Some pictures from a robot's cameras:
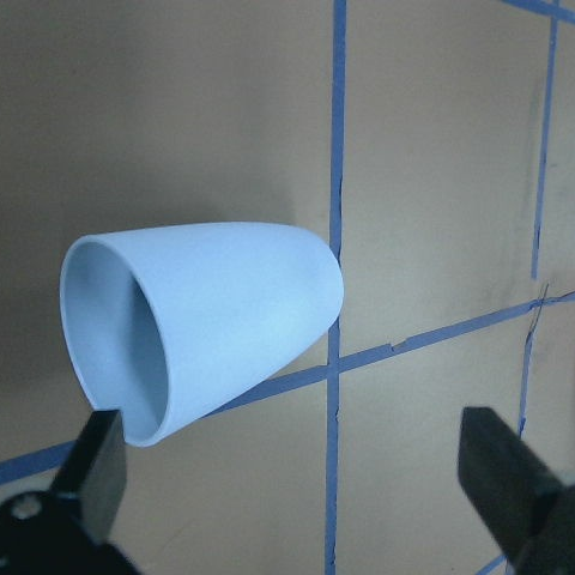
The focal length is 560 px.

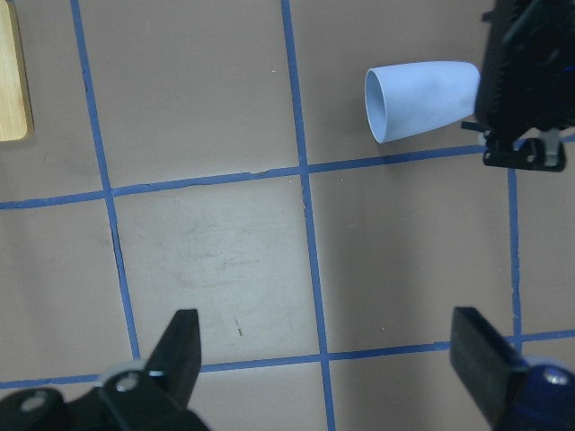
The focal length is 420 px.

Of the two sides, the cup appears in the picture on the right.
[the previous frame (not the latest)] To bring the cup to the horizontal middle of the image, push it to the right.
